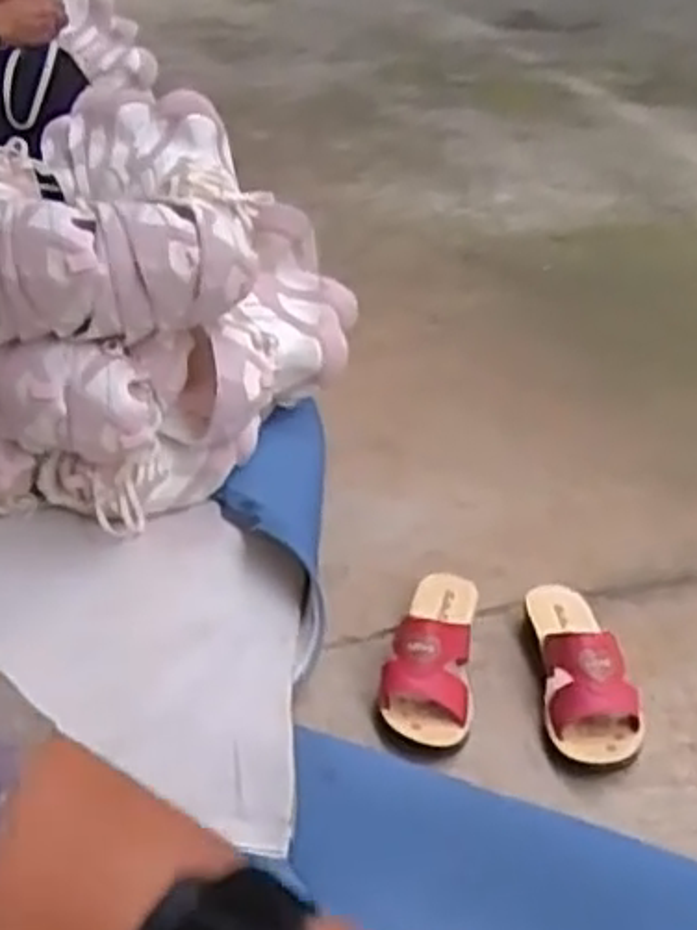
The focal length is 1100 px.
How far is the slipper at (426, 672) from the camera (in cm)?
108.5
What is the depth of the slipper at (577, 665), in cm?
105.0
